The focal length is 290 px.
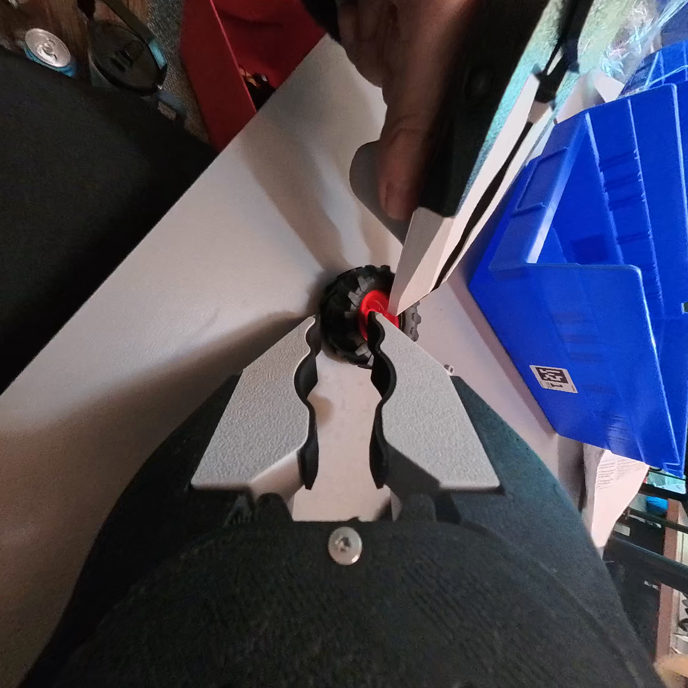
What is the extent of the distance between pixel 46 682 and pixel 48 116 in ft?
0.674

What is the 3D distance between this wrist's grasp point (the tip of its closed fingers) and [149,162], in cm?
13.7

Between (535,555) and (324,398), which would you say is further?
(324,398)

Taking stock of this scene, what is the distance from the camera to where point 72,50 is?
20.30 inches

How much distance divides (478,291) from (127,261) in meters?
0.231

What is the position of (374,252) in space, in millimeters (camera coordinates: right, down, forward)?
(20, -58, 182)

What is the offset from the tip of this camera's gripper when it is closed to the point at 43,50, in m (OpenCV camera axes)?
(-0.506, -0.480, 0.334)

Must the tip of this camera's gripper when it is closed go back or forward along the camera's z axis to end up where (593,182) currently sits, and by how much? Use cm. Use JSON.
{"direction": "forward", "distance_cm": 14.1}

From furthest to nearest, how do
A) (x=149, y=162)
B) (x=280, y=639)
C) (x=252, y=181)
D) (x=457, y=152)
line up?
(x=149, y=162)
(x=252, y=181)
(x=457, y=152)
(x=280, y=639)

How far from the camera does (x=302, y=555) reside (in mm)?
48

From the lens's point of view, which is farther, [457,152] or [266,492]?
[457,152]

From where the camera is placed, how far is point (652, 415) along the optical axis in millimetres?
235

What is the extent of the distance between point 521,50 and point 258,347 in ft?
0.426

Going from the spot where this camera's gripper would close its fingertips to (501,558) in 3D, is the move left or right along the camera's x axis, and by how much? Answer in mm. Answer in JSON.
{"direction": "right", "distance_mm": 26}

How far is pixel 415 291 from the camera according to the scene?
140mm

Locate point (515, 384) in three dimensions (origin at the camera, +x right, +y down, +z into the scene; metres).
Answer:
(0.177, 0.042, 0.298)

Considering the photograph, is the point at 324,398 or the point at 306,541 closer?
the point at 306,541

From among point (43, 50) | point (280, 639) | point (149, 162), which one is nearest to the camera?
point (280, 639)

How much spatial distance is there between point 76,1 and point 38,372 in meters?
0.673

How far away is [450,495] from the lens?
2.43 inches

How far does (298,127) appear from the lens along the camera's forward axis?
0.490ft

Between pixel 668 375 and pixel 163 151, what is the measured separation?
53.3 centimetres

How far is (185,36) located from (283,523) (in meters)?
1.008

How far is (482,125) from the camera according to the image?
81 millimetres

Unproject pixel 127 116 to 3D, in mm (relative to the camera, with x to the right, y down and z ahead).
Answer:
(-120, -126, 160)

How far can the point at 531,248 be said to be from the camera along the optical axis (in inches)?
7.74

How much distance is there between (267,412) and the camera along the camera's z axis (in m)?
0.080
